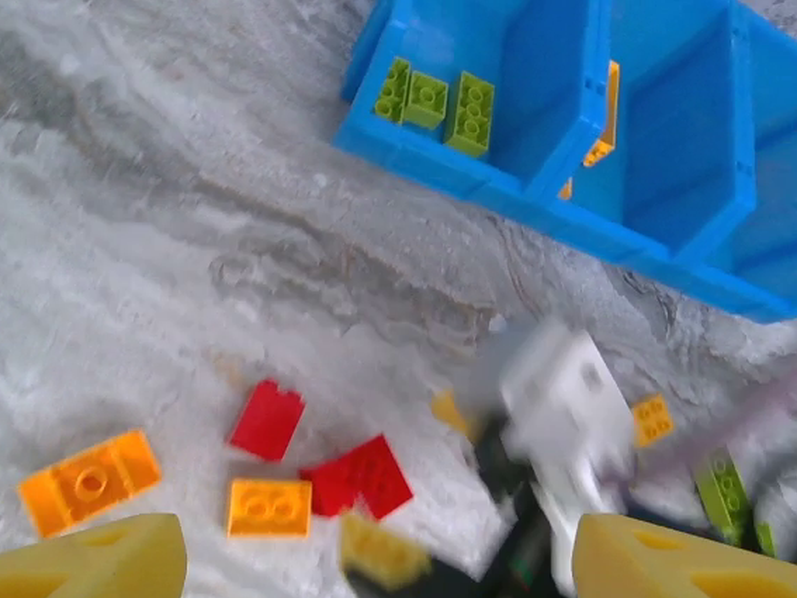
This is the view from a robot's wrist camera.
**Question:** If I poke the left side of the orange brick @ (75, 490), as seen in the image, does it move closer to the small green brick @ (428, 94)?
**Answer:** yes

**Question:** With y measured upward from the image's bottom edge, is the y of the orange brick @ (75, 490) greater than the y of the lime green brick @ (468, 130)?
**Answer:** no

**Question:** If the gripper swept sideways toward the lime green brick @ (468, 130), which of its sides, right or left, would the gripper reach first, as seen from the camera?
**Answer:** left

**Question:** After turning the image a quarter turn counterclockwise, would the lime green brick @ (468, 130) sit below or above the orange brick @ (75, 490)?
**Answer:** above

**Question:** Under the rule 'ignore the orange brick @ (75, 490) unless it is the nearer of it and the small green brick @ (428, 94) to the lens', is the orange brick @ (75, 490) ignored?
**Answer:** no

